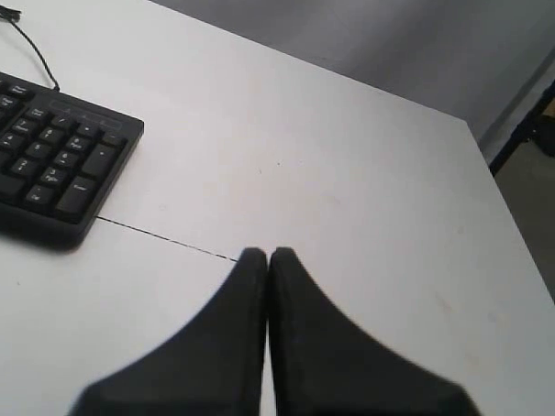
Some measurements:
how much further forward from fingertips to the keyboard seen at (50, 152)
In cm, please. -> about 20.4 cm
Please say if the keyboard is on the left or right of the tool. -> left
